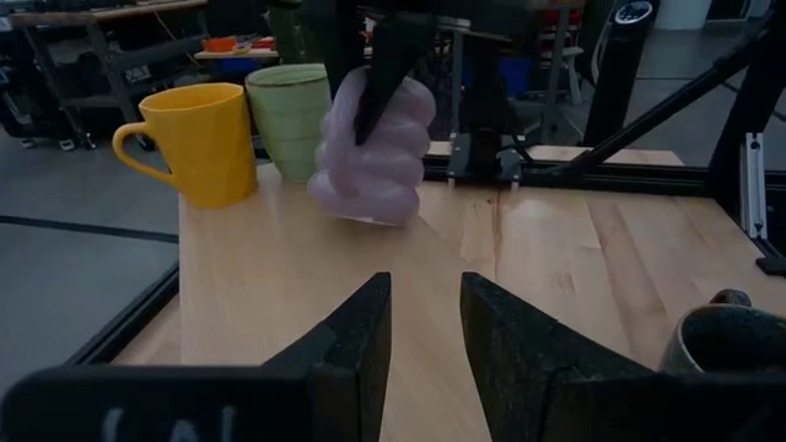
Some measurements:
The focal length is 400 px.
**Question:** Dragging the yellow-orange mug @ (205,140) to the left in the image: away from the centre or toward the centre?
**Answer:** Away from the centre.

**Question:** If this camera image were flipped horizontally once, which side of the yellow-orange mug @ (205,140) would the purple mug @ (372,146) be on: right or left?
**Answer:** Left.

